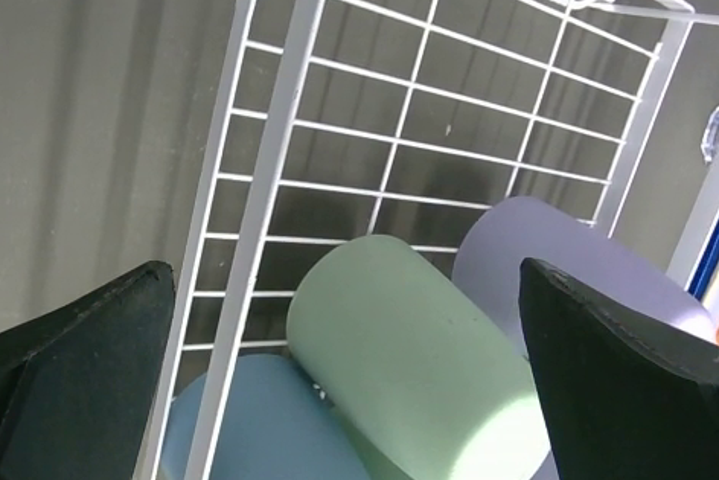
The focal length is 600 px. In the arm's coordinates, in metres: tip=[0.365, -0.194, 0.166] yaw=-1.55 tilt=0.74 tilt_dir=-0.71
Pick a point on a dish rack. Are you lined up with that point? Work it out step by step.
Dish rack: at (561, 37)
Spot straight below the gripper: (218, 177)
Gap right in the image ≈ 0.239 m
Gap up in the image ≈ 0.036 m
Image right, in the arm's axes = (cos(yaw), sin(yaw)) = (cos(-1.55), sin(-1.55)) = (0.021, -1.000)
Image up, in the arm's axes = (-sin(yaw), cos(yaw)) = (1.000, 0.021)
Move = gap right * image right + gap up * image up = 0.239 * (0.021, -1.000) + 0.036 * (1.000, 0.021) = (0.041, -0.238) m
Target = tip + move = (0.365, -0.194) + (0.041, -0.238) = (0.406, -0.432) m
Length of the move = sqrt(0.041^2 + (-0.238)^2) = 0.242 m
Lined up (within 0.02 m)? 0.242 >= 0.02, so no
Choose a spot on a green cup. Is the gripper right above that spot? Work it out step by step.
Green cup: at (412, 363)
Spot straight below the gripper: (218, 177)
Gap right in the image ≈ 0.048 m
Gap up in the image ≈ -0.063 m
Image right, in the arm's axes = (cos(yaw), sin(yaw)) = (cos(-1.55), sin(-1.55)) = (0.021, -1.000)
Image up, in the arm's axes = (-sin(yaw), cos(yaw)) = (1.000, 0.021)
Move = gap right * image right + gap up * image up = 0.048 * (0.021, -1.000) + (-0.063) * (1.000, 0.021) = (-0.062, -0.049) m
Target = tip + move = (0.365, -0.194) + (-0.062, -0.049) = (0.303, -0.243) m
Length of the move = sqrt((-0.062)^2 + (-0.049)^2) = 0.079 m
Lined up (within 0.02 m)? 0.079 >= 0.02, so no
